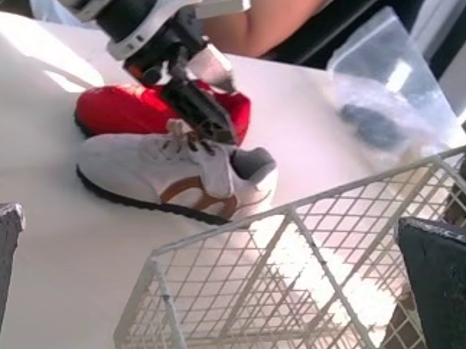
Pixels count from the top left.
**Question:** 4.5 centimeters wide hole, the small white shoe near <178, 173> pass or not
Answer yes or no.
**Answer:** no

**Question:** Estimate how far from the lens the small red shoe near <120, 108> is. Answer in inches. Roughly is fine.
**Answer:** 19 inches

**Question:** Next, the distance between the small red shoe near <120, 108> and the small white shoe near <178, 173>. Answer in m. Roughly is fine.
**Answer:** 0.09 meters

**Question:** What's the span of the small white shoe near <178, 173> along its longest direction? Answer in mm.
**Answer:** 156 millimeters

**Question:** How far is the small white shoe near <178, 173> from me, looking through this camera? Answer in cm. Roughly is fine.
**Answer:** 43 centimeters

